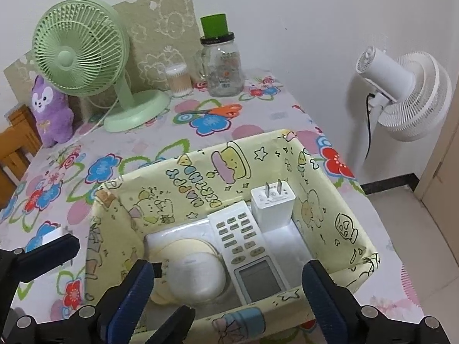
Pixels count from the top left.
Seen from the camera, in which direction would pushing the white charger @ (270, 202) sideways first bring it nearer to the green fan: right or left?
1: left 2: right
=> 1
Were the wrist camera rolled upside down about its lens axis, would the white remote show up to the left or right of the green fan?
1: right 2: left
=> 2
